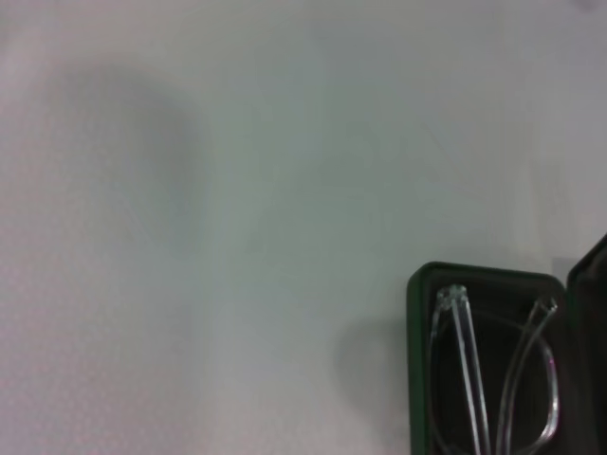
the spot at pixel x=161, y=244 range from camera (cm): 23.9
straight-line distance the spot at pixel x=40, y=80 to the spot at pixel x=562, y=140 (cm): 25.6
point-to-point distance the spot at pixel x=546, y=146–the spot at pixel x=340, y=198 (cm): 11.7
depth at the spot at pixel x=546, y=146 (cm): 29.8
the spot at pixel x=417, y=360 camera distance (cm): 23.1
